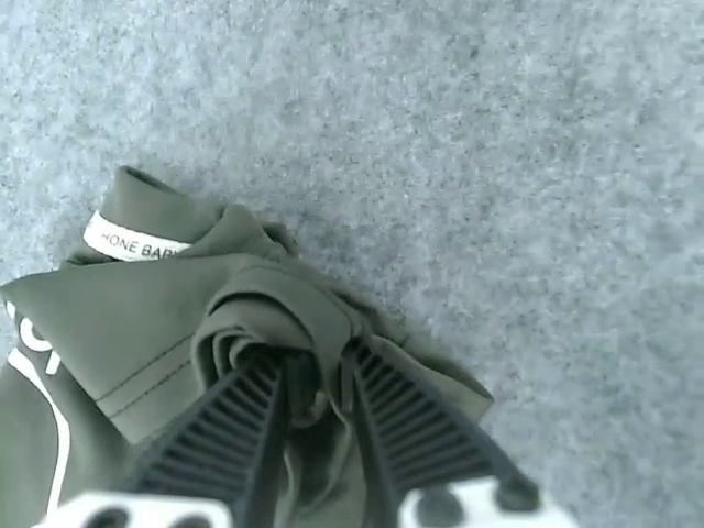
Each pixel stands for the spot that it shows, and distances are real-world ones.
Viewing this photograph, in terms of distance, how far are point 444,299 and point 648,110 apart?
0.315ft

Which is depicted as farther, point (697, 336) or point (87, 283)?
point (697, 336)

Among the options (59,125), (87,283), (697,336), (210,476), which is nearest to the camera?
(210,476)

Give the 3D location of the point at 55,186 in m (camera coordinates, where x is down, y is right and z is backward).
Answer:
(-0.031, -0.114, -0.193)

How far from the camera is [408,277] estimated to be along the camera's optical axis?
0.577 ft

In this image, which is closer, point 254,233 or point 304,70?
point 254,233

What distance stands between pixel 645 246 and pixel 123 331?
16.7cm

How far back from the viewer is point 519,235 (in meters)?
0.173

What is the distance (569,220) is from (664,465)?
8.6cm

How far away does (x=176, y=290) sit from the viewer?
14.0 cm

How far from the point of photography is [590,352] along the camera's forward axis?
6.60 inches

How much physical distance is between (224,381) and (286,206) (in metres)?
0.091

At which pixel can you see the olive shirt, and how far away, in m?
(143, 320), 0.139 m

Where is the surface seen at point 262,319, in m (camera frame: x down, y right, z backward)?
(0.012, -0.020, -0.114)

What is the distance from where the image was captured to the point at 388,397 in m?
0.101

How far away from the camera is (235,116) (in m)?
0.188

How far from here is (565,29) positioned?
178 mm

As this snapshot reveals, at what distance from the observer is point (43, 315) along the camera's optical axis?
0.468 ft
